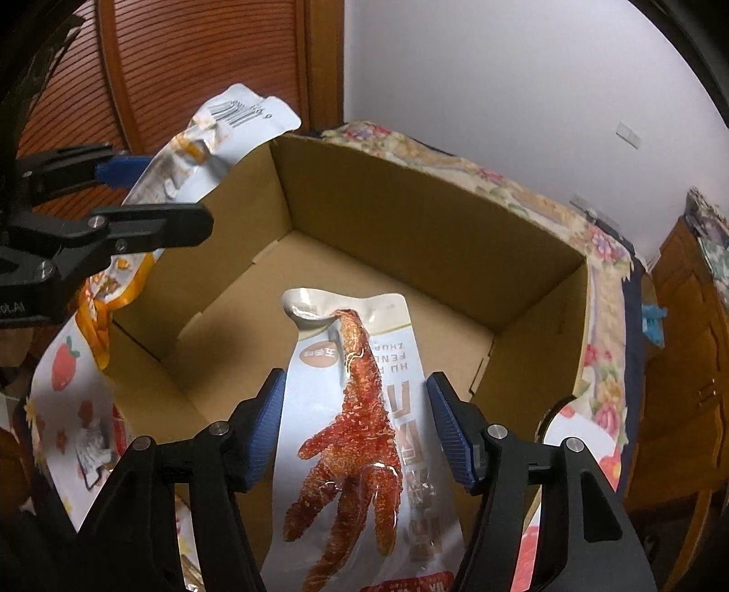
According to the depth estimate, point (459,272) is 22.7 cm from the camera.
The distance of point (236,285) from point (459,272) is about 22.4 cm.
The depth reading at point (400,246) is 24.9 cm.
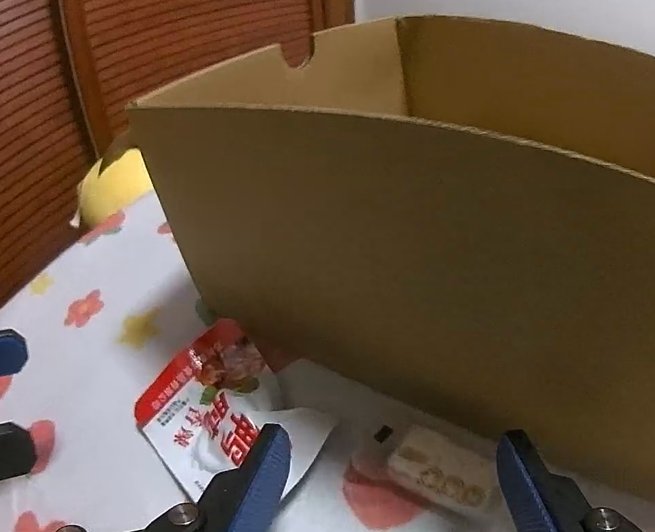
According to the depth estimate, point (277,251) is 14.9 cm from the camera.
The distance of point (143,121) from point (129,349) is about 13.0 cm.
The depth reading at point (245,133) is 11.8 cm.
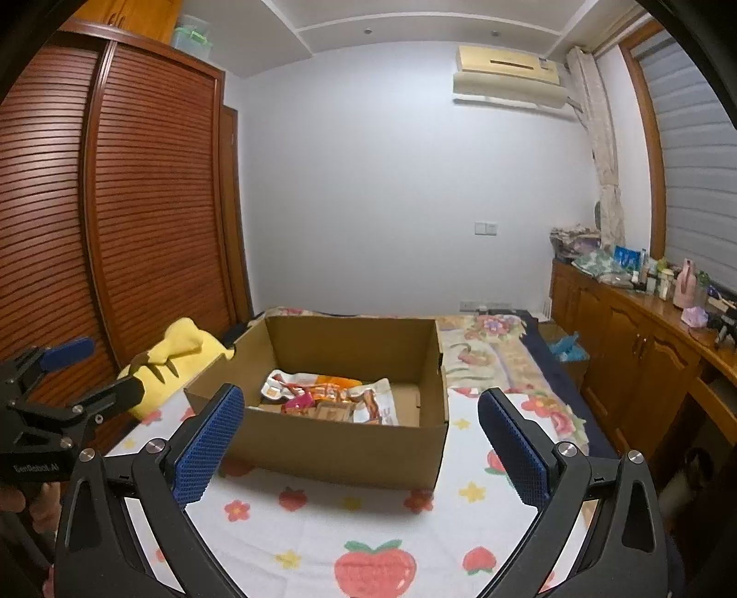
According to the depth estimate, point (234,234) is 210.3 cm from the camera.
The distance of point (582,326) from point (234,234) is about 263.3 cm.
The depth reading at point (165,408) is 41.3 cm.
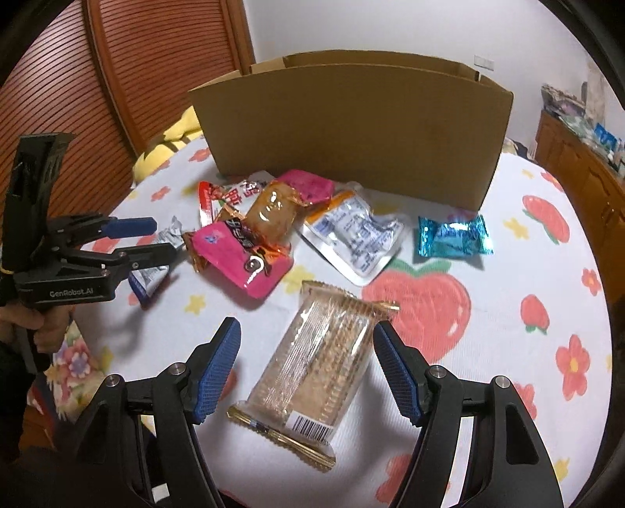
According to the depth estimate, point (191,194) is 27.3 cm from the camera.
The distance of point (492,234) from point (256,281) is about 20.5 cm.
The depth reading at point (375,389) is 11.8 cm.
